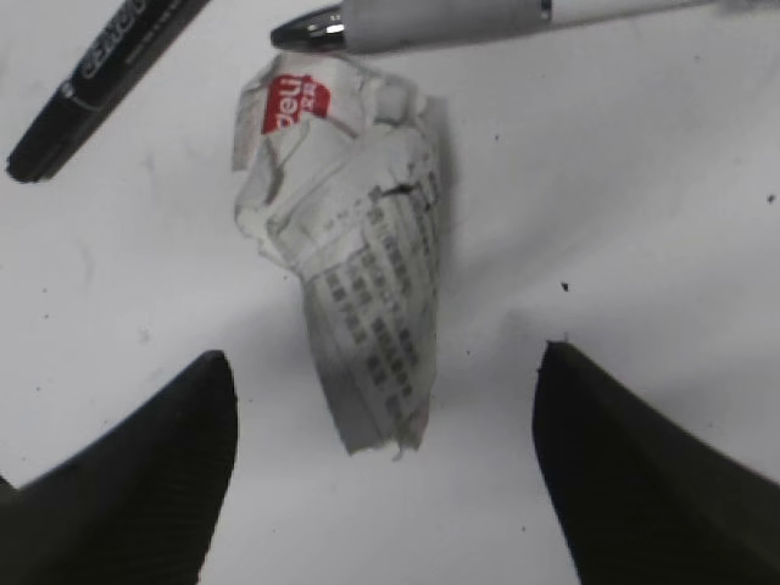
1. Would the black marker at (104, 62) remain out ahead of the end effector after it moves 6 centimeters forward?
Nope.
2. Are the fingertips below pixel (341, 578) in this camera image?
Nope.
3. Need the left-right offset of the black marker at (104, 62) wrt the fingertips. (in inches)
Around 2.3 inches to the left.
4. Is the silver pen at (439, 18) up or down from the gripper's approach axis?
It's up in the gripper's frame.
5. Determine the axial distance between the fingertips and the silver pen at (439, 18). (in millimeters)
The silver pen at (439, 18): 27 millimeters.
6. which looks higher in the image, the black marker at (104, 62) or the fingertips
The black marker at (104, 62) is higher in the image.
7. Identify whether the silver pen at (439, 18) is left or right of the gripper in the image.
From what I can see, right.
